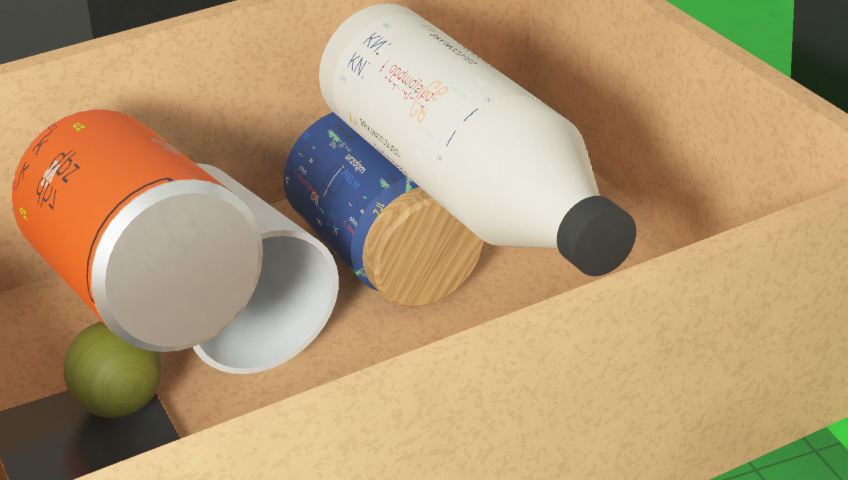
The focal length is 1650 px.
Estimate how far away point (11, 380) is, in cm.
76.6
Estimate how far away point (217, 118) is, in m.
0.838
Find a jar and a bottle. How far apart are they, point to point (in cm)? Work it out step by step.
Jar: pixel (377, 216), depth ~ 77.4 cm
Bottle: pixel (472, 138), depth ~ 69.0 cm
Difference in the image plane ~ 5.3 cm
Depth difference = 77.4 - 69.0 = 8.4 cm
Straight-line distance = sqrt(difference in the image plane**2 + depth difference**2) = sqrt(5.3**2 + 8.4**2) = 9.9 cm
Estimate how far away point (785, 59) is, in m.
1.003
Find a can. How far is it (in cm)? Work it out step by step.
Location: (137, 229)
Edges: (73, 289), (197, 166)
Apparent size = sqrt((197 - 73)**2 + (289 - 166)**2) = 175 px
True size ~ 7.1 cm
Depth = focal length * true size / apparent size = 1650 * 7.1 / 175 = 66.9 cm
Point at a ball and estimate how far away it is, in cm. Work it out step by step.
Location: (110, 373)
Edges: (67, 351), (152, 396)
Apparent size = sqrt((152 - 67)**2 + (396 - 351)**2) = 96 px
True size ~ 4.1 cm
Depth = focal length * true size / apparent size = 1650 * 4.1 / 96 = 70.5 cm
